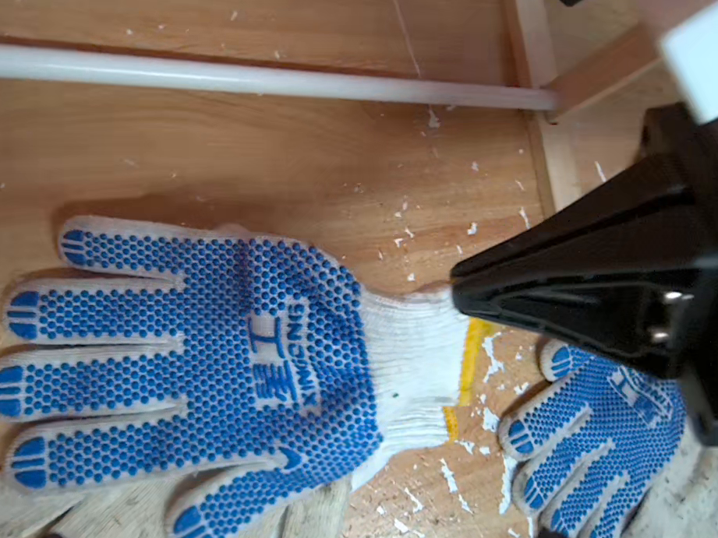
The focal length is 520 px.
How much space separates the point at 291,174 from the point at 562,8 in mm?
307

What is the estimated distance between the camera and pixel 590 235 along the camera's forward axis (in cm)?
19.0

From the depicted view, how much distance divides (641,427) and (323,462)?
265 millimetres

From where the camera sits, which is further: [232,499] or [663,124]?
[232,499]

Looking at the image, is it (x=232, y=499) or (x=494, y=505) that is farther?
(x=494, y=505)

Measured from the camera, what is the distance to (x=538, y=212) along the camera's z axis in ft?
1.355

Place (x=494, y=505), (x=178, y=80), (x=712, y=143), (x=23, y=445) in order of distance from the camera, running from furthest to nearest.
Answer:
(x=494, y=505), (x=178, y=80), (x=23, y=445), (x=712, y=143)

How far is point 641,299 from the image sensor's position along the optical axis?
7.83 inches

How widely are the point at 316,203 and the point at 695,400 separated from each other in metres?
0.201

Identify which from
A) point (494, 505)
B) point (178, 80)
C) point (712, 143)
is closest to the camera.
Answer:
point (712, 143)

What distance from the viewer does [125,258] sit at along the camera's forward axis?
0.804 ft

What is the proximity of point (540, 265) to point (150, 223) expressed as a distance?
0.592ft

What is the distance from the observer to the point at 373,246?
1.090 ft

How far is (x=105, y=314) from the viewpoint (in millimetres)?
235

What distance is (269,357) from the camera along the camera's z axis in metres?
0.259

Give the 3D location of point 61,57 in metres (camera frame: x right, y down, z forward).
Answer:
(-0.141, -0.094, 0.232)

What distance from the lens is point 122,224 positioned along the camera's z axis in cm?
24.8

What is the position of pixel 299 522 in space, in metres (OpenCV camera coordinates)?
(-0.033, 0.125, 0.275)

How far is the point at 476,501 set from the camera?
0.341 metres

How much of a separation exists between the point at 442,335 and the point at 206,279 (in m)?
0.138

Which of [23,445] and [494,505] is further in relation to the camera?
[494,505]

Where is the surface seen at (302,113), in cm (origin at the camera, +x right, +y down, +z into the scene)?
(-3.6, -9.0, 32.1)

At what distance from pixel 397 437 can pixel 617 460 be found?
18.6 cm
